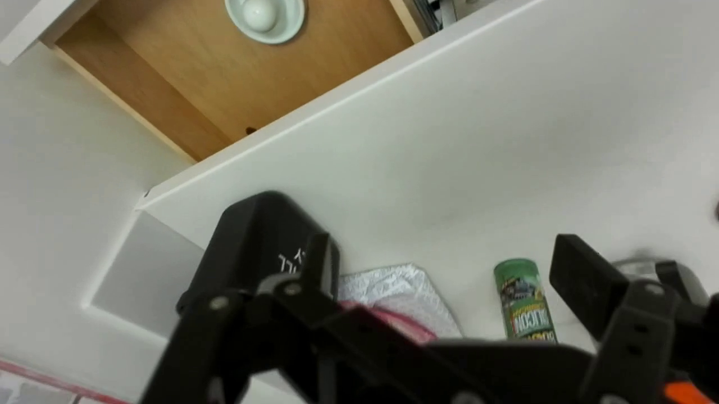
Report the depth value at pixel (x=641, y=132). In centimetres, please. Around 46.3 cm.
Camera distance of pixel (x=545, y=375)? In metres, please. Looks like 0.086 m.
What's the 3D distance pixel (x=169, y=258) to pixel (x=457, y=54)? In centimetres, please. Just about 50.0 cm.
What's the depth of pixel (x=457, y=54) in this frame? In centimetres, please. It's roughly 41.0 cm from the lens.
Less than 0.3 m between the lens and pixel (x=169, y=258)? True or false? False.
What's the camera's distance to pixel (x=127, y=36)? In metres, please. Depth: 0.607 m.
